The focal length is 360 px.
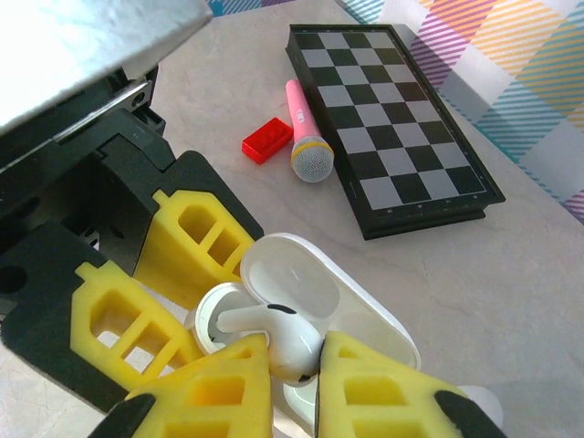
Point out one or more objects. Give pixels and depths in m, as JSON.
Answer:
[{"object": "board", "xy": [392, 119], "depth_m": 0.476}, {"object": "red brick", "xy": [266, 139], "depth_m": 0.445}, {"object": "pink mic", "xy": [306, 137], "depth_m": 0.429}]

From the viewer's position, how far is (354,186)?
0.42 metres

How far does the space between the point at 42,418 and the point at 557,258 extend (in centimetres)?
58.1

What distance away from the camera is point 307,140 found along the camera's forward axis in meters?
0.42

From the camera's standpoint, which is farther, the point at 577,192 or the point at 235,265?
the point at 577,192

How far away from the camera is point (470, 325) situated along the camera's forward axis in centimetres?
38.9

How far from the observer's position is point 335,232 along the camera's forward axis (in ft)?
1.38

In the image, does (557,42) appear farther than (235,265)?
Yes

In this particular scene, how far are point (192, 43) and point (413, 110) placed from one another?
1.145ft

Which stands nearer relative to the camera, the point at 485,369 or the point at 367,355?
the point at 367,355

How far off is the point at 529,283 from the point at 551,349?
0.250 feet

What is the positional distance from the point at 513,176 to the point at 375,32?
311mm

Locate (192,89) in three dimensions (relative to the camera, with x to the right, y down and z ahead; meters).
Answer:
(-0.132, -0.182, 0.500)

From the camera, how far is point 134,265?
0.12 metres

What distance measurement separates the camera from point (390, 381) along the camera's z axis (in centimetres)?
6.9

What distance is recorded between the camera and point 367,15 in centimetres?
66.7

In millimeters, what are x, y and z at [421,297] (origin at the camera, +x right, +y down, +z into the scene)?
(148, 86, 396)

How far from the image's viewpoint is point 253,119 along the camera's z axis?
0.49m
